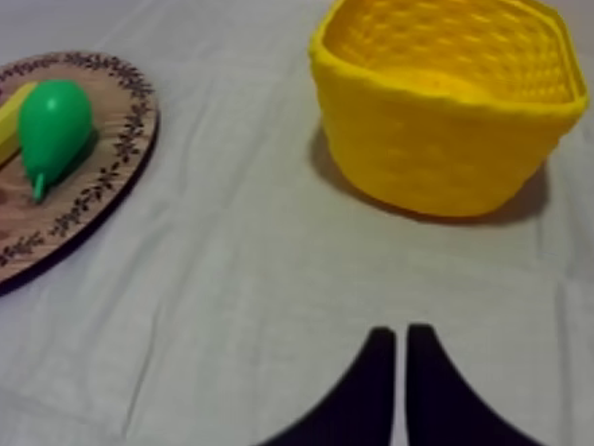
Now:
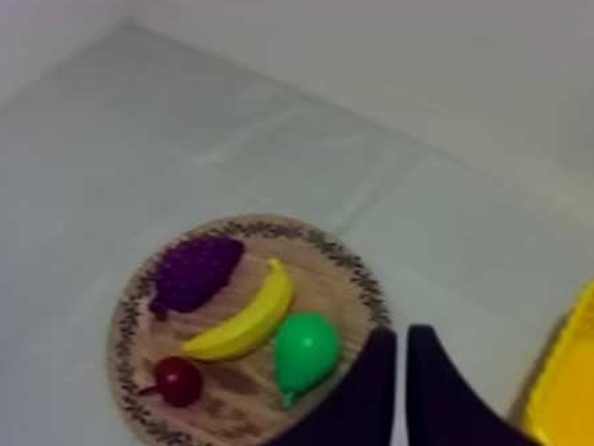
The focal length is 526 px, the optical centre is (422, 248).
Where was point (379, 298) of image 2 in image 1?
[139, 78]
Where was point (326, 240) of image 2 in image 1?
[82, 56]
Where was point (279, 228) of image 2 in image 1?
[35, 63]
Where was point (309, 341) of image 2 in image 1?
[52, 103]
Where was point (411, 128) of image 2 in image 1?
out of view
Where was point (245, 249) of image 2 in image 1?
[1, 90]
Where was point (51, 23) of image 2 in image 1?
out of view
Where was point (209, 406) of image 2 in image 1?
out of view
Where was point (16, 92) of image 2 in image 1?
out of view
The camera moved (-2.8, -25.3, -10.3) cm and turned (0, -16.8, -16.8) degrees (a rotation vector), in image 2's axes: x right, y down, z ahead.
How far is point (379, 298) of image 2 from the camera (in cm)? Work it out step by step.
Match in image 1: (139, 78)
Lens distortion: too large to triangulate
Depth by eye: about 55.1 cm
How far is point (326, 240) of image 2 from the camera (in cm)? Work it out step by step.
Match in image 1: (82, 56)
Lens distortion: too large to triangulate
Depth by eye: about 58.7 cm
